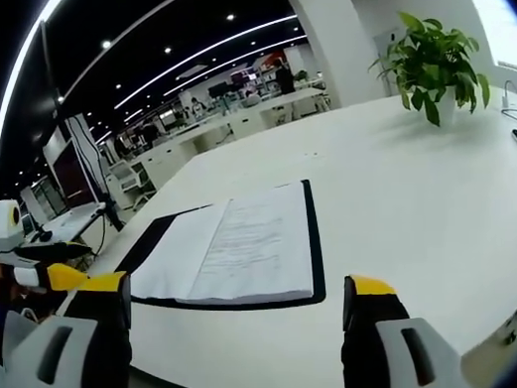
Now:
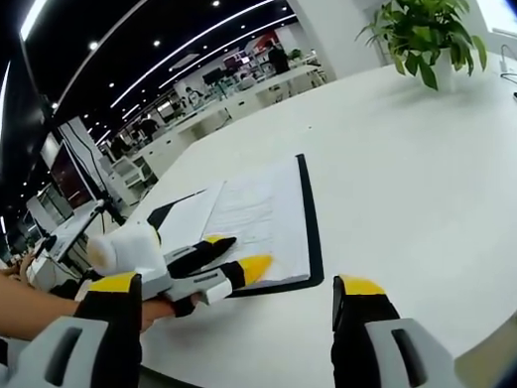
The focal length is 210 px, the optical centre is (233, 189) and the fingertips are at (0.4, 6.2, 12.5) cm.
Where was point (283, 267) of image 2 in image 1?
[288, 283]
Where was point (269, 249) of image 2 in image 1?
[274, 267]
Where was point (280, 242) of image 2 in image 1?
[285, 261]
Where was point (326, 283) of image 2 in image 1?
[328, 300]
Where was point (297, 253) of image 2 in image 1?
[301, 272]
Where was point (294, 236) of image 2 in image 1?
[298, 256]
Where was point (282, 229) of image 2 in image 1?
[287, 249]
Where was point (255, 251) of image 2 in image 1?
[261, 268]
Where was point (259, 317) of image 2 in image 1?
[264, 329]
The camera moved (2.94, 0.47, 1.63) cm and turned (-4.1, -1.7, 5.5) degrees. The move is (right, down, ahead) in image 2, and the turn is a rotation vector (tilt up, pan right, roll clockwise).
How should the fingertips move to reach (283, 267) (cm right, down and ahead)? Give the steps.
Match in image 1: (288, 283)
Lens distortion: too large to triangulate
Depth by eye ≈ 22.7 cm
Right of the camera ≈ 5.9 cm
Down from the camera ≈ 9.1 cm
Offset = (right, down, depth) − fingertips = (5.9, 9.1, 22.7) − (0.4, 6.2, 12.5) = (5.5, 2.9, 10.2) cm
Between the fingers? no
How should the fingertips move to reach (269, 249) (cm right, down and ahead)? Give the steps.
Match in image 1: (274, 267)
Lens distortion: too large to triangulate
Depth by eye ≈ 26.2 cm
Right of the camera ≈ 4.7 cm
Down from the camera ≈ 7.8 cm
Offset = (right, down, depth) − fingertips = (4.7, 7.8, 26.2) − (0.4, 6.2, 12.5) = (4.3, 1.6, 13.7) cm
Between the fingers? no
